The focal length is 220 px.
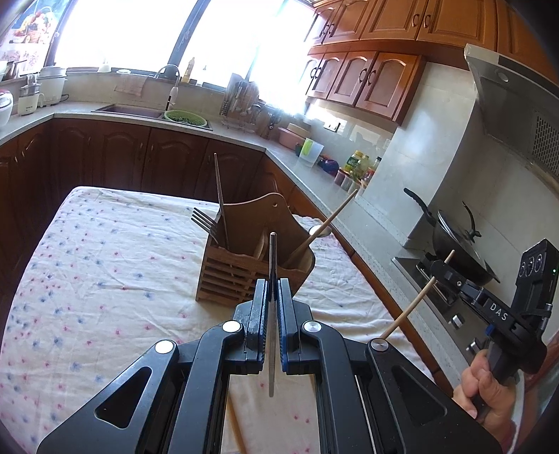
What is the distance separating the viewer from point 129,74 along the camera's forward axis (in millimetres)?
1037

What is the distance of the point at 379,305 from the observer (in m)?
0.496

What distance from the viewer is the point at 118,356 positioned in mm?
178

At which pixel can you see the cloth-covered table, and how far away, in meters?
(103, 280), 0.250 meters

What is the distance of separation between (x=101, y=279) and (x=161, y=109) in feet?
5.075

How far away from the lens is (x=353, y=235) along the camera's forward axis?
2.182 feet

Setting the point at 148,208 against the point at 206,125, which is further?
the point at 206,125

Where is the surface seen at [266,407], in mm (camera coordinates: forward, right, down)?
(211, -14, 233)

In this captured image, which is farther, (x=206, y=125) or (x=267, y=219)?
(x=206, y=125)

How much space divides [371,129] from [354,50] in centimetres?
57.0

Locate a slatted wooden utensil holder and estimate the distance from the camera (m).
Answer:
(245, 277), 0.296 m

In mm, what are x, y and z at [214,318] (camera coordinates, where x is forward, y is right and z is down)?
(302, -97, 139)

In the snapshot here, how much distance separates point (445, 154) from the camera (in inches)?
25.73

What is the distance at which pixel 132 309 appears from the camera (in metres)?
0.243

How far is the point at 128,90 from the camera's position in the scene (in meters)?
1.105

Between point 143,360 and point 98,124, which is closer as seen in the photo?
point 143,360

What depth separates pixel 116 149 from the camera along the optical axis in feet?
3.067

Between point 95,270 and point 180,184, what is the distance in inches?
42.84

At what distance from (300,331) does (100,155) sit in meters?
1.406
